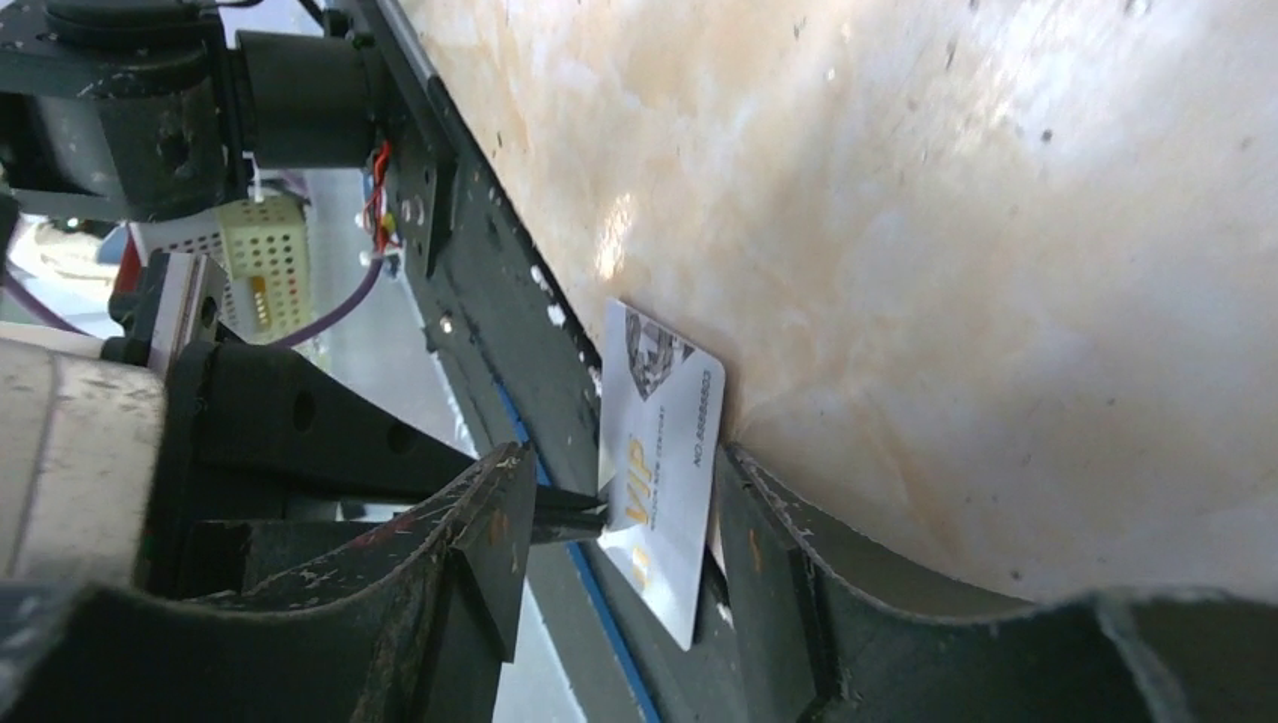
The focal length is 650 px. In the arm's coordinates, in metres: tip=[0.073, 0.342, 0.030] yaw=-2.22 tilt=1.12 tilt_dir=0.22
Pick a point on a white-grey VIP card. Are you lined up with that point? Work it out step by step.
White-grey VIP card: pixel (663, 377)
Going straight down, the gripper lands at: (622, 455)
Error right in the picture ≈ -0.013 m, after correcting for the viewing angle (in raw pixels, the point is right of the landing spot)
Error up in the picture ≈ 0.013 m
Picture right, in the arm's axes = (cos(yaw), sin(yaw)) = (cos(-2.22), sin(-2.22)) = (-0.605, -0.797)
Picture up, in the arm's axes = (-sin(yaw), cos(yaw)) = (0.797, -0.605)
Move = error right × picture right + error up × picture up = -0.013 × (-0.605, -0.797) + 0.013 × (0.797, -0.605) = (0.018, 0.002) m
Goal = tip + move = (0.073, 0.342) + (0.018, 0.002) = (0.091, 0.344) m
Distance to move = √(0.018² + 0.002²) = 0.018 m
Lined up (within 0.02 m)? 0.018 < 0.02, so yes
